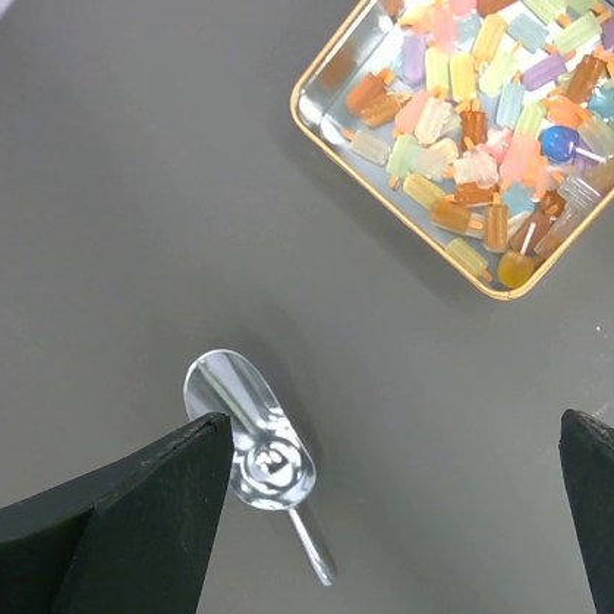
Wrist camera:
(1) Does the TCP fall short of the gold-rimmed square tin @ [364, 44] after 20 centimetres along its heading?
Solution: Yes.
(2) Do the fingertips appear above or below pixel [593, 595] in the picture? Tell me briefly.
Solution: The fingertips appear above pixel [593, 595] in the picture.
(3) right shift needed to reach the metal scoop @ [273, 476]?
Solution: No.
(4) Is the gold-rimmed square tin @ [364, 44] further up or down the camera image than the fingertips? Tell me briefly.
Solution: In the camera image, the gold-rimmed square tin @ [364, 44] appears further up.
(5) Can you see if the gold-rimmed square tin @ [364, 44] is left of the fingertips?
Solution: Yes.
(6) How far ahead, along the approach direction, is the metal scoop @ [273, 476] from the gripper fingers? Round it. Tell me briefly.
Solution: Still 10 centimetres.
